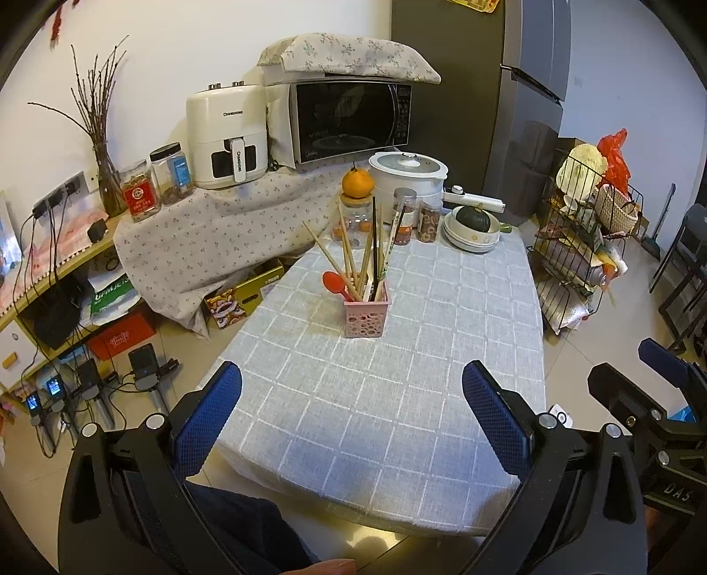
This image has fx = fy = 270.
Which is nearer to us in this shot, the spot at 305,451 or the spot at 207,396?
Should be the spot at 207,396.
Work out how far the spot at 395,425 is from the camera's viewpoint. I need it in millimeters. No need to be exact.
386 mm from the camera.
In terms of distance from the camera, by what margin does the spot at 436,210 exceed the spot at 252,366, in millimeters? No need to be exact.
It's 231 mm deeper.
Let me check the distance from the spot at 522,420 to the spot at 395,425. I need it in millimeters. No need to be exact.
361 mm
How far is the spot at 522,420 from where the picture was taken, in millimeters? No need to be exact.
It's about 68 mm away.
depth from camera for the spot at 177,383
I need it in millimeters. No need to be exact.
Around 670 mm.
